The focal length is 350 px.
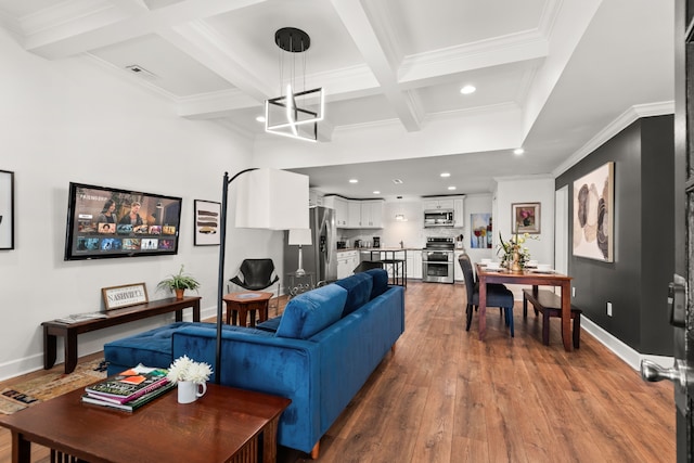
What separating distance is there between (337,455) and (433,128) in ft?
13.2

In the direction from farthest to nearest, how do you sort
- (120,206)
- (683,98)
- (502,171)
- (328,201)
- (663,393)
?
(328,201) → (502,171) → (120,206) → (663,393) → (683,98)

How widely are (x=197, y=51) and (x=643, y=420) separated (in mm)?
4153

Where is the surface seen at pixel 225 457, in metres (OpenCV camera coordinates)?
(-0.39, 0.72, 1.10)

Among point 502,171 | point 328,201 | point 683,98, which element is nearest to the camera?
point 683,98

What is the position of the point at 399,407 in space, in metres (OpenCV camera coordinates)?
(0.35, 1.18, 2.32)

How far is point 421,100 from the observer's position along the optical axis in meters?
4.08

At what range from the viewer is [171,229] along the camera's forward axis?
412 centimetres

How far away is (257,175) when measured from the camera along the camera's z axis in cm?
152

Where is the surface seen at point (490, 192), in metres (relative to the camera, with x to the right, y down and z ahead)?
(3.54, -0.96, 8.51)

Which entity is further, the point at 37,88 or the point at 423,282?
the point at 423,282

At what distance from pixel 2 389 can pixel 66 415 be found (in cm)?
190

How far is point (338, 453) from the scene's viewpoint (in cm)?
181

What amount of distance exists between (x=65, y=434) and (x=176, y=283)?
2.92 metres

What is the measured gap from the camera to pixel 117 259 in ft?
11.8

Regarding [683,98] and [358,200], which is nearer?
[683,98]

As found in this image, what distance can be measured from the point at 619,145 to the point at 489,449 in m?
3.20

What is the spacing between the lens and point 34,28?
2.76 m

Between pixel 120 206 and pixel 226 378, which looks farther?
pixel 120 206

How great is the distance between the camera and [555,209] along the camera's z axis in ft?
19.2

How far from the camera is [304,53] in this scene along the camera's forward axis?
125 inches

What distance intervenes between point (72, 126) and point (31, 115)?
0.31 meters

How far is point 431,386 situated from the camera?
8.66 feet
